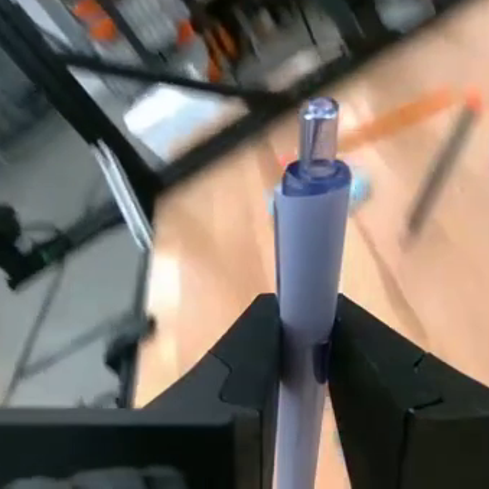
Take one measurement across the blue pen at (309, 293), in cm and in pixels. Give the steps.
Actual size ≈ 1.1 cm
Endpoints: (276, 290), (336, 297)
Apparent size = √((336 − 276)² + (297 − 290)²) = 60 px
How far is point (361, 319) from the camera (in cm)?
9.0
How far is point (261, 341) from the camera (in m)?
0.079
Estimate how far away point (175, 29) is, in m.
2.581
